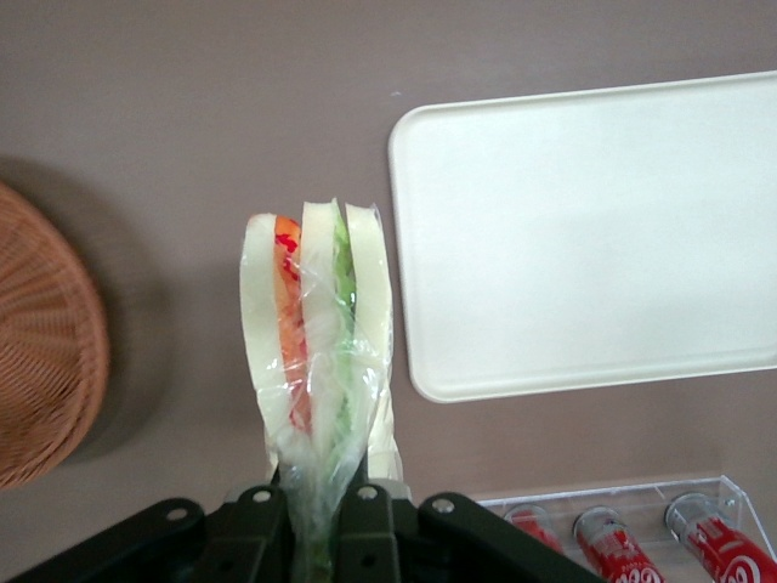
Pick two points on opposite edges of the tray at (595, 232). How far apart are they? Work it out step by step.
True size ≈ 26.9 cm
Opposite edges: (580, 93), (609, 384)
Apparent size = √((609 − 580)² + (384 − 93)²) = 292 px
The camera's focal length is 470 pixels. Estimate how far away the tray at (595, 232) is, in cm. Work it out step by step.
Depth = focal length × true size ÷ apparent size = 470 × 26.9 ÷ 292 = 43.3 cm
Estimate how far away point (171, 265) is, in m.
0.424
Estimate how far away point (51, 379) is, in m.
0.428
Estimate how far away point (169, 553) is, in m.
0.100
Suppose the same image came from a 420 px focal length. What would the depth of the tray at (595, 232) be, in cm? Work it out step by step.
Depth = focal length × true size ÷ apparent size = 420 × 26.9 ÷ 292 = 38.7 cm
